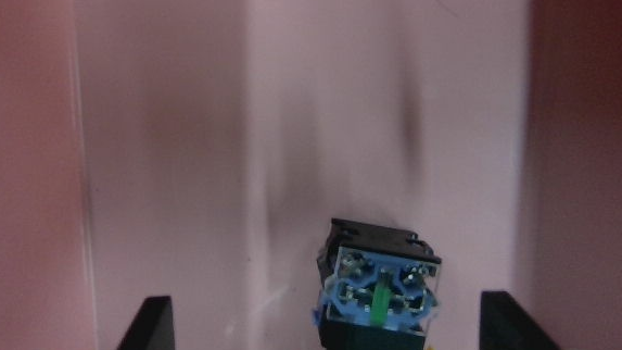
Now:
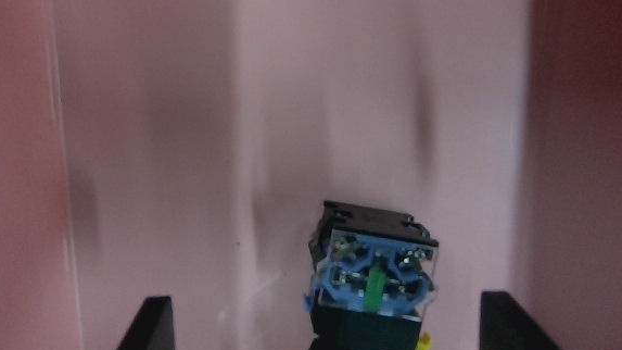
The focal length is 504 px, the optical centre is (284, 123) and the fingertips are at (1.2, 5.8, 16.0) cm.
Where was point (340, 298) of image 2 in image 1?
[347, 313]
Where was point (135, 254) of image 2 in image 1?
[148, 262]
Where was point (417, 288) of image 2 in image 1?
[421, 304]
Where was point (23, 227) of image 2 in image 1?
[45, 230]
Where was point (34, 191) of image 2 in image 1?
[55, 197]
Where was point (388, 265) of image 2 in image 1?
[393, 281]
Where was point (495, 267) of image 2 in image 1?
[497, 282]
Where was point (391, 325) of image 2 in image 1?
[396, 339]
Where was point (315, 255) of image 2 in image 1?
[323, 272]
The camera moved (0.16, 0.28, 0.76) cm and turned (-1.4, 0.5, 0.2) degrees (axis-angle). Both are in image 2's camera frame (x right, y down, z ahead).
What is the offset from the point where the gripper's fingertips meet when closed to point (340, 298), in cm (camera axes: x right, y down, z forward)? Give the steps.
Match in image 1: (347, 313)
Lens distortion: small
Without the rotation = (347, 313) rotated by (1.4, -0.5, -0.2) degrees = (343, 299)
Shift in x = 343 - 340 = 3 px, too small to triangulate
Estimated depth ≈ 15.1 cm
Right of the camera = (x - centre x) * depth / focal length = (340 - 284) * 15.1 / 504 = 1.7 cm
Down from the camera = (y - centre y) * depth / focal length = (298 - 123) * 15.1 / 504 = 5.2 cm
From the fingertips = (right, down, depth) - fingertips = (1.7, 5.2, 15.1) - (1.2, 5.8, 16.0) = (0.5, -0.6, -0.9) cm
If I closed now, would that point be between the fingertips? yes
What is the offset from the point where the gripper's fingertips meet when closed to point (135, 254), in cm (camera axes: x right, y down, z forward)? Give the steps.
Match in image 1: (148, 262)
Lens distortion: small
Without the rotation = (148, 262) rotated by (1.4, -0.5, -0.2) degrees = (145, 250)
Shift in x = 145 - 135 = 10 px
Pixels from centre = 145 - 284 = -139 px
Depth = (focal length * move right - pixels from centre * move ahead) / shift = (504 * 0.16 - (-139) * 0.76) / 10 = (80.64 - (-105.64)) / 10 = 186.28 / 10 = 18.6 cm
Right of the camera = (x - centre x) * depth / focal length = (135 - 284) * 18.6 / 504 = -5.5 cm
Down from the camera = (y - centre y) * depth / focal length = (254 - 123) * 18.6 / 504 = 4.8 cm
From the fingertips = (right, down, depth) - fingertips = (-5.5, 4.8, 18.6) - (1.2, 5.8, 16.0) = (-6.7, -1.0, 2.6) cm
If I closed now, would that point be between the fingertips? no
